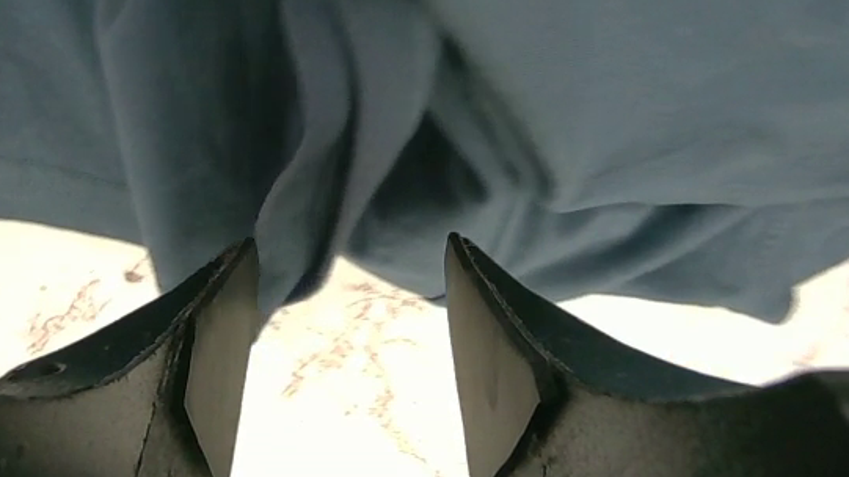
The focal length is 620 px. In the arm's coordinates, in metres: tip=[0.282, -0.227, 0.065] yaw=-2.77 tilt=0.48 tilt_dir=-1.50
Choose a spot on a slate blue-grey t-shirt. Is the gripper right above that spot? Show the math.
Slate blue-grey t-shirt: pixel (363, 27)
Going straight down, the gripper lands at: (331, 193)
Error right in the picture ≈ 0.010 m
Error up in the picture ≈ 0.048 m
Picture right, in the arm's axes = (cos(yaw), sin(yaw)) = (cos(-2.77), sin(-2.77)) = (-0.932, -0.363)
Picture up, in the arm's axes = (-sin(yaw), cos(yaw)) = (0.363, -0.932)
Move = error right × picture right + error up × picture up = 0.010 × (-0.932, -0.363) + 0.048 × (0.363, -0.932) = (0.008, -0.048) m
Target = tip + move = (0.282, -0.227) + (0.008, -0.048) = (0.290, -0.275) m
Length of the move = √(0.008² + (-0.048)²) = 0.049 m
Lined up (within 0.02 m)? 0.049 ≥ 0.02, so no
